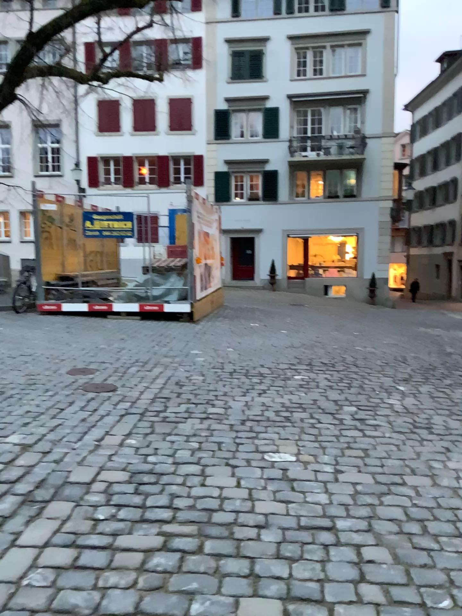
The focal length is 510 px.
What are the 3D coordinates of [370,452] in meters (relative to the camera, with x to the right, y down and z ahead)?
(0.92, 0.99, 3.33)

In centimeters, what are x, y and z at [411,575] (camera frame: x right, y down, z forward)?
(74, 112, 208)

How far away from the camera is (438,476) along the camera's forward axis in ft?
9.75

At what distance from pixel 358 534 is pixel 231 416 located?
177 cm

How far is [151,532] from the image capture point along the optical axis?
236 cm

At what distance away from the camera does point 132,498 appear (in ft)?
8.75

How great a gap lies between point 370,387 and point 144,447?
245 centimetres

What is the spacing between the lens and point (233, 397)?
4539 millimetres

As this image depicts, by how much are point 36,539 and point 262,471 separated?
1.29 meters

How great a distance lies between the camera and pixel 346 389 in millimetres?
4801

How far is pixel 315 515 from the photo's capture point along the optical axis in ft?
8.28

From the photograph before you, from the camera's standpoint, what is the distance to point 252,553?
2189 millimetres

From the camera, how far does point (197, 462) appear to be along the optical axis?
10.3ft

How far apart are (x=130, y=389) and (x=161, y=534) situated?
238 cm

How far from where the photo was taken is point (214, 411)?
4129 mm

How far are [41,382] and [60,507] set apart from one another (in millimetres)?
2397

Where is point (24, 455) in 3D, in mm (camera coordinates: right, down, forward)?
(-1282, 956, 3168)
